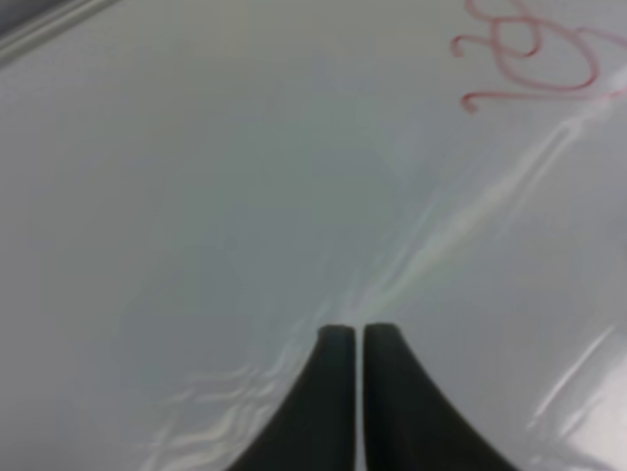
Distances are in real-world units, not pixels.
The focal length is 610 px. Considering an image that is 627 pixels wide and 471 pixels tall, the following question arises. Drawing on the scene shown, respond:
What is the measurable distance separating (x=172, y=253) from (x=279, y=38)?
0.523 ft

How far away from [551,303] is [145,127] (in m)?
0.234

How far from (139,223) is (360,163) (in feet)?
0.405

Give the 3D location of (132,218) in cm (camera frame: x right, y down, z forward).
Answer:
(-9.2, -0.9, 31.0)

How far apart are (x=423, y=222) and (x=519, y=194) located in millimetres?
59

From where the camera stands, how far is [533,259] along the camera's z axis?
0.321 metres

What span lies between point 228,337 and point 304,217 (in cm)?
7.6

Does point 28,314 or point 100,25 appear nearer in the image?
point 28,314

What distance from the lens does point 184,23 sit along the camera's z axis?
37.8 cm

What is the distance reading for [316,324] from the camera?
0.961ft

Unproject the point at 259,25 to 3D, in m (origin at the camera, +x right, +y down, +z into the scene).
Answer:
(-0.034, -0.131, 0.383)

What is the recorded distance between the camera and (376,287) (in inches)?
12.02

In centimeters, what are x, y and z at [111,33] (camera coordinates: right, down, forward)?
(-12.1, -12.1, 36.9)

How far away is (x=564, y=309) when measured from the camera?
0.309 metres

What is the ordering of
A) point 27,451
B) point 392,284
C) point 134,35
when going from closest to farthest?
point 27,451
point 392,284
point 134,35

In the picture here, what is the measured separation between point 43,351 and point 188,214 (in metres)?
0.093

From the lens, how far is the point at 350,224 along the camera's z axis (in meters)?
0.321

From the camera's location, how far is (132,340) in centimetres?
28.0

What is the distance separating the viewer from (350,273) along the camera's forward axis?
0.308 m

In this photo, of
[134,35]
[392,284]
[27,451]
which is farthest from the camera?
[134,35]

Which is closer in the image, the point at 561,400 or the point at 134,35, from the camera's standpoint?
the point at 561,400

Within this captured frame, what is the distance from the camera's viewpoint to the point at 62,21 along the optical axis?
0.370m
